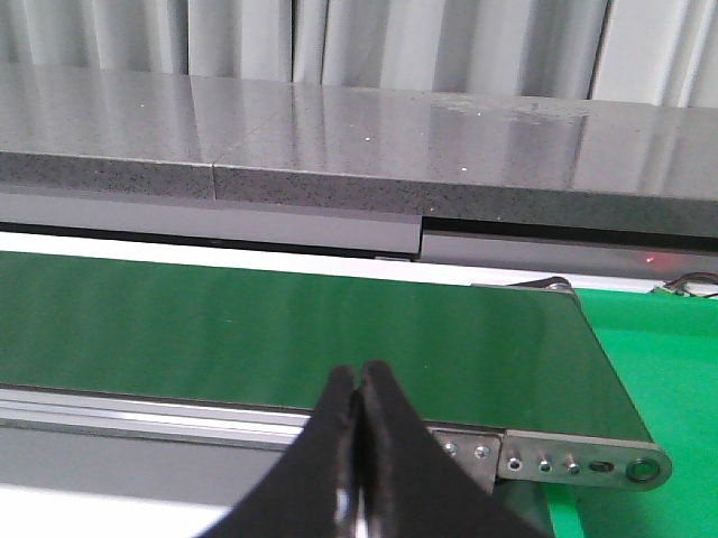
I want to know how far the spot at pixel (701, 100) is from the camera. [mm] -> 1077 mm
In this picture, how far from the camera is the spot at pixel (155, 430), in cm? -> 29.3 cm
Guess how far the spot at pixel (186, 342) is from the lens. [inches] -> 13.1 in
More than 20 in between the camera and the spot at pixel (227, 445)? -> Nope
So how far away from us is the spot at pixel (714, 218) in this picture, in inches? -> 21.6 in
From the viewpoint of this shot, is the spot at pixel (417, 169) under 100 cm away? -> Yep
